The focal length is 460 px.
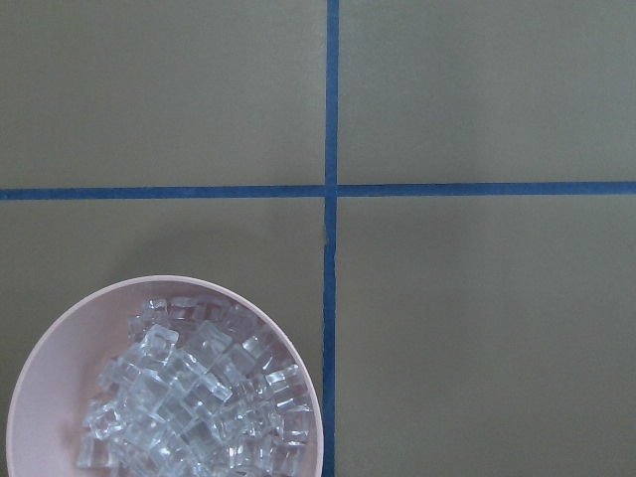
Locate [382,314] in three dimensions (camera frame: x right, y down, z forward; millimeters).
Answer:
(51, 63, 373)

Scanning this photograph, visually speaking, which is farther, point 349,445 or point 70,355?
point 349,445

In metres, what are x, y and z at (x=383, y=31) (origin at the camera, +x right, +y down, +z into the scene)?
(0.054, -0.176, 0.392)

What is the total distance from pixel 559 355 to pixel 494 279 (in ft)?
0.250

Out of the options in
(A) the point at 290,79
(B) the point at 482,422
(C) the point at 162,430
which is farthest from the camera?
(A) the point at 290,79

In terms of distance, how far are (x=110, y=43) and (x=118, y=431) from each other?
1.077 feet

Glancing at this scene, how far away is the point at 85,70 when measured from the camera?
1.357 ft

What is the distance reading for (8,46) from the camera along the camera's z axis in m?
0.423

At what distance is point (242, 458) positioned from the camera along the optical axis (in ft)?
1.041

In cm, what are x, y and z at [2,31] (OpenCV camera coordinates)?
(-29.5, -19.2, 42.5)

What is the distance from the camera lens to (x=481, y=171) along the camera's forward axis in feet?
1.232

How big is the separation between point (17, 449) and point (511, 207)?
392 mm

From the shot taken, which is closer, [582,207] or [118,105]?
[582,207]

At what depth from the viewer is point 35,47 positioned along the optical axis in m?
0.420

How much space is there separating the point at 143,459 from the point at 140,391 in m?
0.048

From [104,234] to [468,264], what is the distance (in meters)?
0.309

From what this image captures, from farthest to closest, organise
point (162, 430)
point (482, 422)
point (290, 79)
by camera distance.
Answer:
point (290, 79), point (482, 422), point (162, 430)

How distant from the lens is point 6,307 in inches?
15.84

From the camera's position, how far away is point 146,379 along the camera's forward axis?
32.5cm

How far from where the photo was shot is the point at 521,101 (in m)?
0.377

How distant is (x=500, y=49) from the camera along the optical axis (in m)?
0.382

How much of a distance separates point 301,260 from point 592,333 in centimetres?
23.6

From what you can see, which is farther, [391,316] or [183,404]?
[391,316]
